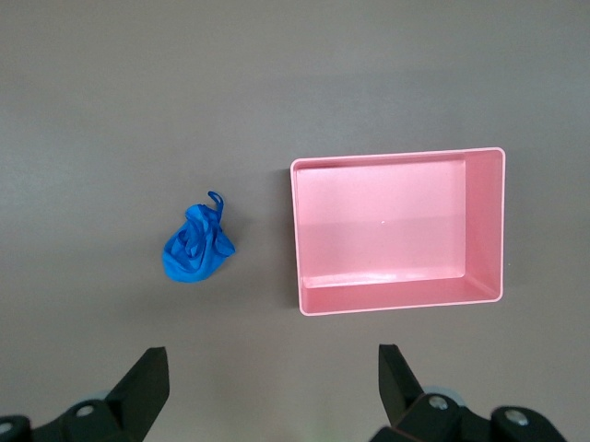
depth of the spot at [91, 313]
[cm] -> 64.7 centimetres
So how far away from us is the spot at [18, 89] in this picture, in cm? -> 58.8 centimetres
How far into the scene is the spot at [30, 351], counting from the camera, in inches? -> 25.7 inches
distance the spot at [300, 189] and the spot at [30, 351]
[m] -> 0.581 metres
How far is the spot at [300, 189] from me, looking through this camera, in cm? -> 62.4 centimetres
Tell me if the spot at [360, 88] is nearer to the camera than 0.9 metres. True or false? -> true
